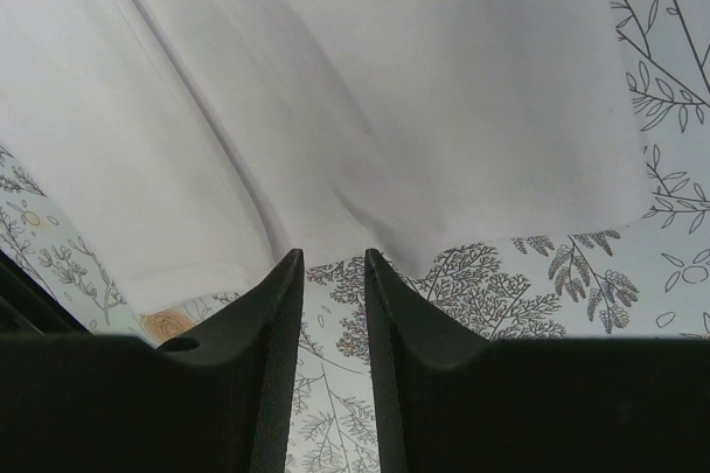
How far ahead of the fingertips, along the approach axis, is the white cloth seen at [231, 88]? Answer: ~56 mm
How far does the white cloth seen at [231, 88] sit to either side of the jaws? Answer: left 37 mm
